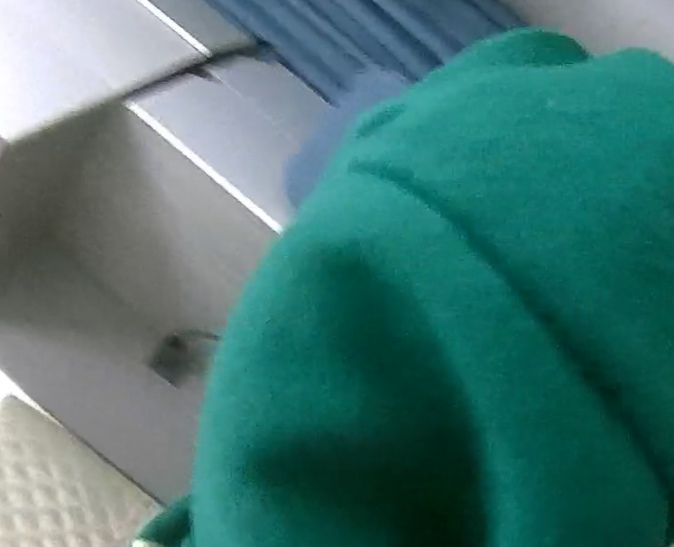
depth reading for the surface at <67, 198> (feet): 5
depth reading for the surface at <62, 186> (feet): 5
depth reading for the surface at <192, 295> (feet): 5
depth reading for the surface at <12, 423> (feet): 4
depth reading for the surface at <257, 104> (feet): 6
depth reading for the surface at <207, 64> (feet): 6
